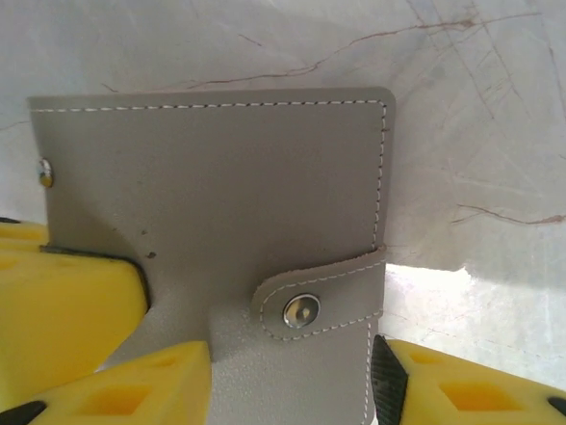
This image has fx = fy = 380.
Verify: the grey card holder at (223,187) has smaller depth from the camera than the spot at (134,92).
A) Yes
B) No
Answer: A
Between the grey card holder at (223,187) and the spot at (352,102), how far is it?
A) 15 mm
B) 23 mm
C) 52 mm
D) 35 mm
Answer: D
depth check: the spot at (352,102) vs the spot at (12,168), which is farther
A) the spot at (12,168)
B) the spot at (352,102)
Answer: A
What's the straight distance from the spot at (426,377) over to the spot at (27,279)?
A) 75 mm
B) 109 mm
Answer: A
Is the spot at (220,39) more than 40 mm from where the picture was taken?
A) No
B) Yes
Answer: B
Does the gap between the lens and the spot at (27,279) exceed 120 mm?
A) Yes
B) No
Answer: B
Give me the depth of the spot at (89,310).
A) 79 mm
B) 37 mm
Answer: A
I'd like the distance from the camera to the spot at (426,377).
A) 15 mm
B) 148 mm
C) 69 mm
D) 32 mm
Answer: C
